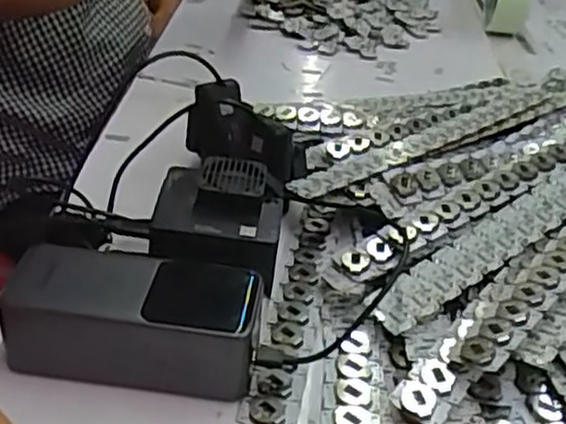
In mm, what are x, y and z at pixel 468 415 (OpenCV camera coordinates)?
(94, 103, 371)

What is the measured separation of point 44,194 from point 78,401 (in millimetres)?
469

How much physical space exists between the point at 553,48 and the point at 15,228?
2.126 feet

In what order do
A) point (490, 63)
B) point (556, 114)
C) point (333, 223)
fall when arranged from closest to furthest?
point (333, 223)
point (556, 114)
point (490, 63)

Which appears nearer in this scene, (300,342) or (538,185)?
(300,342)

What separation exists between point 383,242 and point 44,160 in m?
0.505

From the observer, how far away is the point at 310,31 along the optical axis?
2.740ft

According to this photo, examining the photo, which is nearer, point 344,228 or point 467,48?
point 344,228

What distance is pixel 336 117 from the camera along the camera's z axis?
597 millimetres

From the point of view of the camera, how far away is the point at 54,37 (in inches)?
31.66

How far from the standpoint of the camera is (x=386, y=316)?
0.416 m

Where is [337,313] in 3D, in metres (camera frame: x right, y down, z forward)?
(0.033, 0.061, 0.439)

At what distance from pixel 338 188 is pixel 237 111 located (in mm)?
90

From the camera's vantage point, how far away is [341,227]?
512 millimetres

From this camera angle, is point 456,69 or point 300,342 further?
point 456,69

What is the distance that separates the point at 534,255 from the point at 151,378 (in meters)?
0.238

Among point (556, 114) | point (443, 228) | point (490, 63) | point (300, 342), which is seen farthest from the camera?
point (490, 63)

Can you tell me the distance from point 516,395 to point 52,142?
60.7 cm

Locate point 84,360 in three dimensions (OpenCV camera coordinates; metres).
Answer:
(-0.103, 0.077, 0.384)

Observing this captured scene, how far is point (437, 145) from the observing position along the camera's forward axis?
21.71 inches

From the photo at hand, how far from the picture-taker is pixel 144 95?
686 mm

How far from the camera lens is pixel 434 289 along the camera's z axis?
431 mm

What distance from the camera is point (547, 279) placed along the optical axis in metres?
0.413
